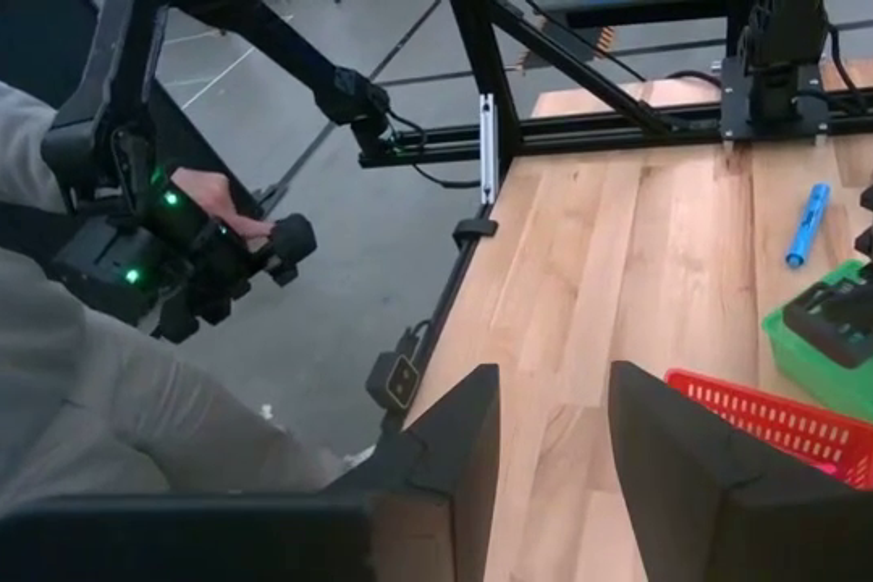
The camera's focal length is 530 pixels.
Is the gripper to the left of the red basket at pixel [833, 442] in the image? (Y/N)

Y.

Along the gripper's pointing direction, would the red basket lie beyond a 36 cm advance? (Y/N)

N.

